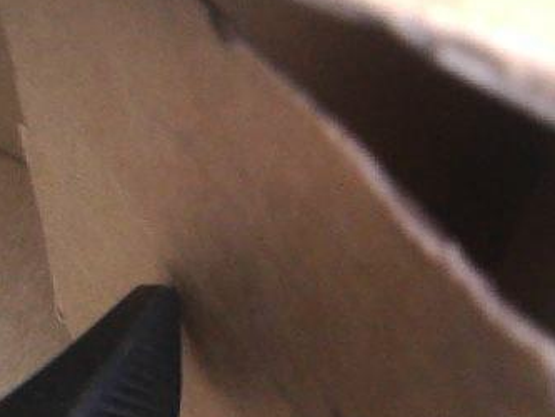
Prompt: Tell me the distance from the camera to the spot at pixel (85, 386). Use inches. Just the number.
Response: 3.7

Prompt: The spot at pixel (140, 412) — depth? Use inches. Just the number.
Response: 4.2

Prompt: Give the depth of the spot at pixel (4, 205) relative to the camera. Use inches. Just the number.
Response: 10.7

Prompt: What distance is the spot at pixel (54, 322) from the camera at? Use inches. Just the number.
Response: 10.1

